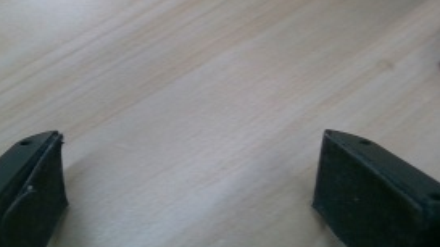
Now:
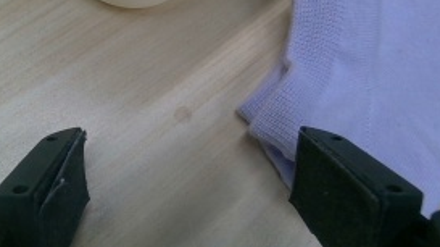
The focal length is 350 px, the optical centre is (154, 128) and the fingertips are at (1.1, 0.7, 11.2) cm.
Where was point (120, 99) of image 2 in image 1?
[322, 51]
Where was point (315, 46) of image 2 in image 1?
out of view
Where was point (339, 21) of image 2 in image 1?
out of view
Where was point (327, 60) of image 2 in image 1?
out of view
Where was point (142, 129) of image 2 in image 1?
[348, 75]
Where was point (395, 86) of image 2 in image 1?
out of view
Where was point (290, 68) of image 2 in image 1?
out of view
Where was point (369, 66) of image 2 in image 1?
out of view
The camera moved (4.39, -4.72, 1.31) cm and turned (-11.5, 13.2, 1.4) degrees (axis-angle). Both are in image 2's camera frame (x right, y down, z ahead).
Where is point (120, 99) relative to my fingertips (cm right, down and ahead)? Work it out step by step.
In image 1: (322, 51)
Lens distortion: small
With the camera's turn undone = (322, 51) rotated by (11.5, -13.2, -1.4) degrees = (236, -21)
Disparity in y = -21 - 99 = -120 px
Pixels from centre = -21 - 128 = -149 px
Depth = (focal length * move down - pixels from centre * move ahead) / disparity = (350 * (-4.72) - (-149) * 1.31) / (-120) = (-1652 - (-195.19)) / (-120) = -1456.81 / (-120) = 12.1 cm
Right of the camera = (x - centre x) * depth / focal length = (120 - 154) * 12.1 / 350 = -1.2 cm
Down from the camera = (y - centre y) * depth / focal length = (99 - 128) * 12.1 / 350 = -1.0 cm
From the fingertips = (right, down, depth) - fingertips = (-1.2, -1.0, 12.1) - (1.1, 0.7, 11.2) = (-2.3, -1.7, 0.9) cm
Is that point where the fingertips would close? maybe
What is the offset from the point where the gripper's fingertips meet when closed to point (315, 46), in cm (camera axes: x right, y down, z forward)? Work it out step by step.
In image 1: out of view, so can't triangulate
Depth by eye ~ 13.6 cm
Right of the camera = (x - centre x) * depth / focal length = (315 - 154) * 13.6 / 350 = 6.3 cm
Down from the camera = (y - centre y) * depth / focal length = (46 - 128) * 13.6 / 350 = -3.2 cm
From the fingertips = (right, down, depth) - fingertips = (6.3, -3.2, 13.6) - (1.1, 0.7, 11.2) = (5.2, -3.9, 2.4) cm
Is that point where the fingertips would close? no
